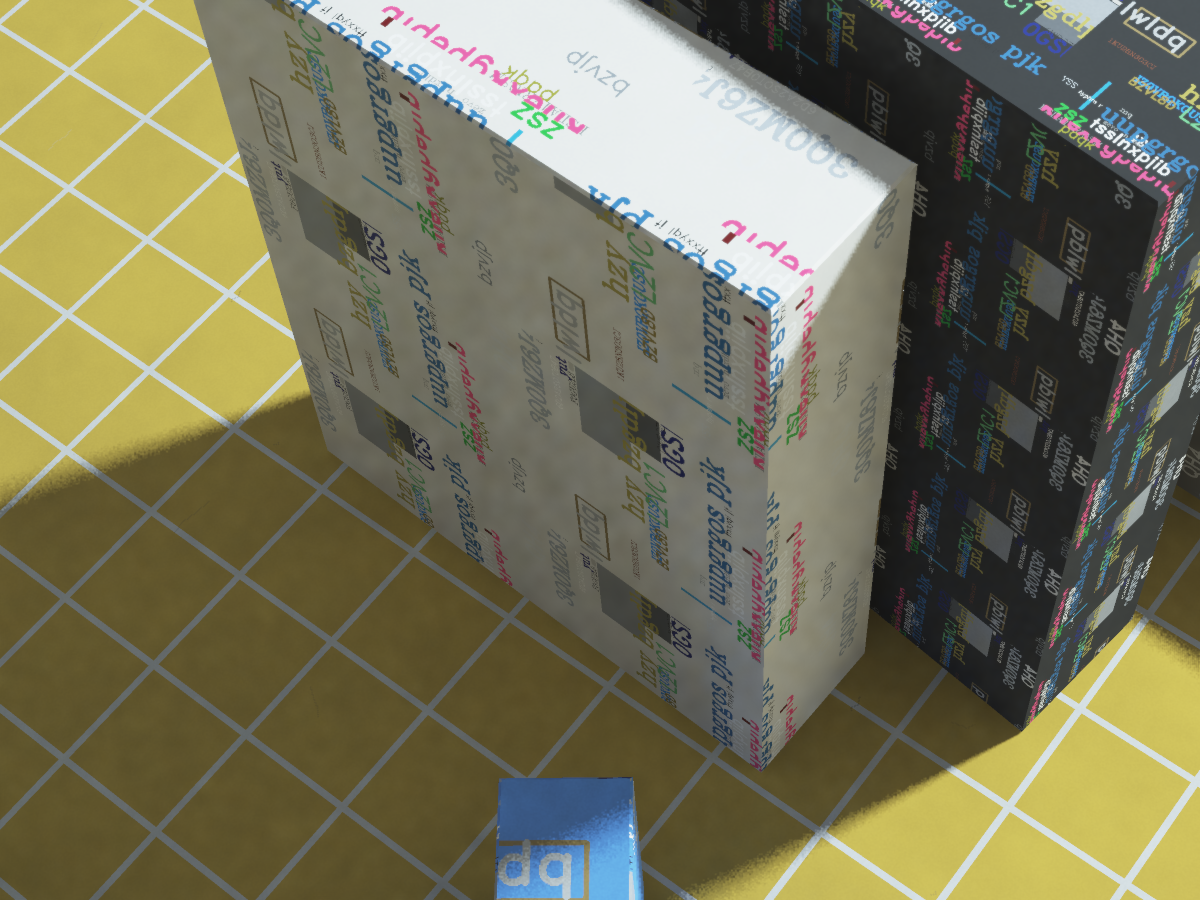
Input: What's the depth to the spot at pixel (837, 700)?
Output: ~72.9 cm.
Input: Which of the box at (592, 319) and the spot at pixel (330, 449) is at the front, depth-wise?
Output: The box at (592, 319).
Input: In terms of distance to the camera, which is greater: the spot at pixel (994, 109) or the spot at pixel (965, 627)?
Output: The spot at pixel (965, 627).
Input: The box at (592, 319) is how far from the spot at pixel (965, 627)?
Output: ~19.9 cm.
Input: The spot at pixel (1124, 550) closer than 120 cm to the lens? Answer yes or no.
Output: Yes.
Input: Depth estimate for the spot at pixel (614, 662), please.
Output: ~73.8 cm.
